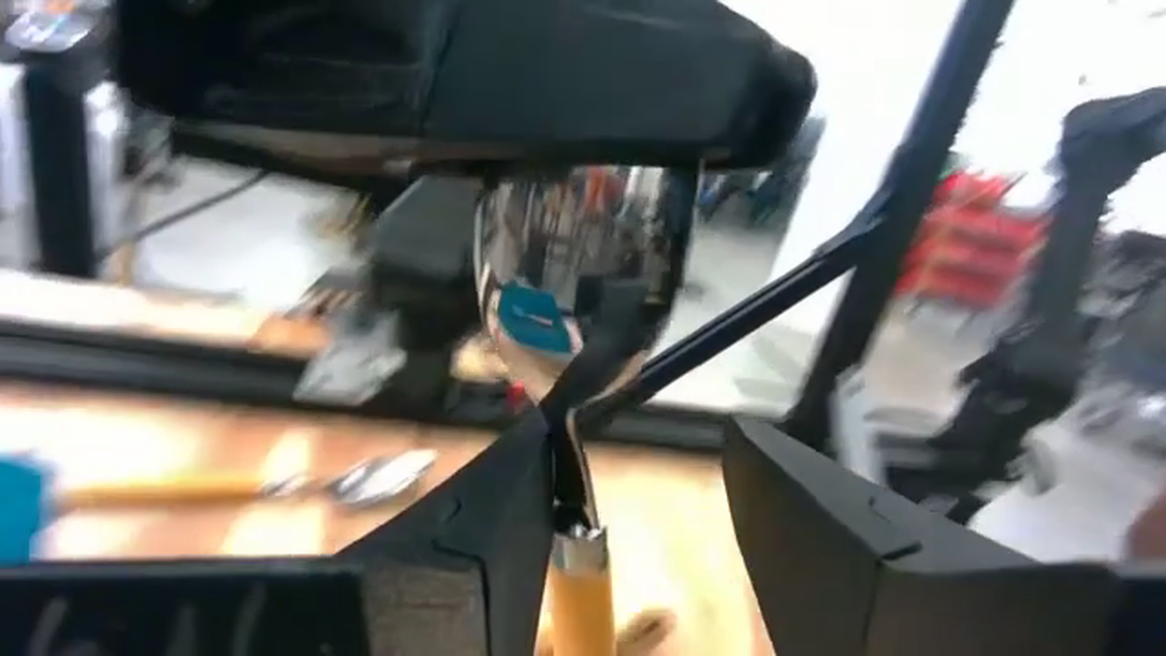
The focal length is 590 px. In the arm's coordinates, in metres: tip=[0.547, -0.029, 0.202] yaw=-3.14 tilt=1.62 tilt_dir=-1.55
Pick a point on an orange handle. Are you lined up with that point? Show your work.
Orange handle: pixel (582, 605)
Spot straight below the gripper: below the image
Gap right in the image ~ -0.005 m
Gap up in the image ~ -0.018 m, after correcting for the viewing angle (in raw pixels, the point is above the landing spot)
Image right, in the arm's axes = (cos(yaw), sin(yaw)) = (cos(-3.14), sin(-3.14)) = (-1.000, -0.002)
Image up, in the arm's axes = (-sin(yaw), cos(yaw)) = (0.002, -1.000)
Move = gap right * image right + gap up * image up = -0.005 * (-1.000, -0.002) + (-0.018) * (0.002, -1.000) = (0.005, 0.018) m
Target = tip + move = (0.547, -0.029) + (0.005, 0.018) = (0.552, -0.011) m
Length of the move = sqrt(0.005**2 + 0.018**2) = 0.019 m
Lined up (within 0.02 m)? 0.019 < 0.02, so yes
